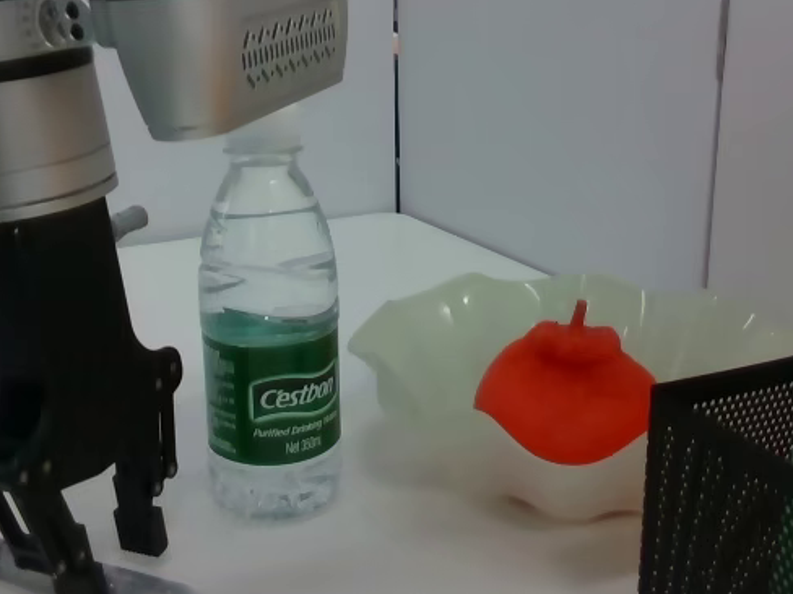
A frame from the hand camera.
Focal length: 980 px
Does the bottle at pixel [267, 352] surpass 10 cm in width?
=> nope
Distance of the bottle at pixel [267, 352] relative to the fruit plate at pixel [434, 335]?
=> 15.5 cm
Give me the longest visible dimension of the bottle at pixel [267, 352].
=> 15.9 cm
